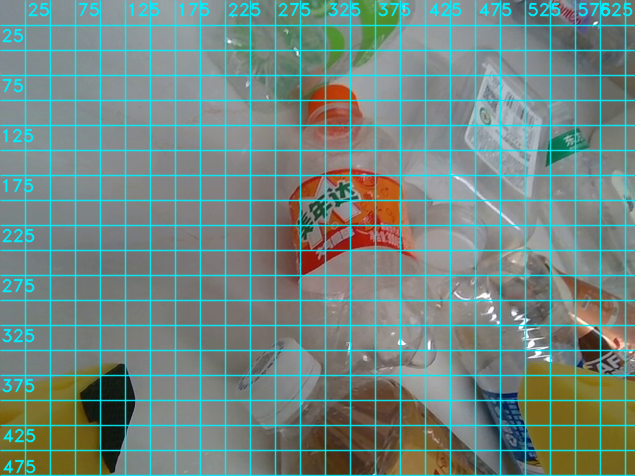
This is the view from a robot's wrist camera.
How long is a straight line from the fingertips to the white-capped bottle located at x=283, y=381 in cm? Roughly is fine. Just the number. 5
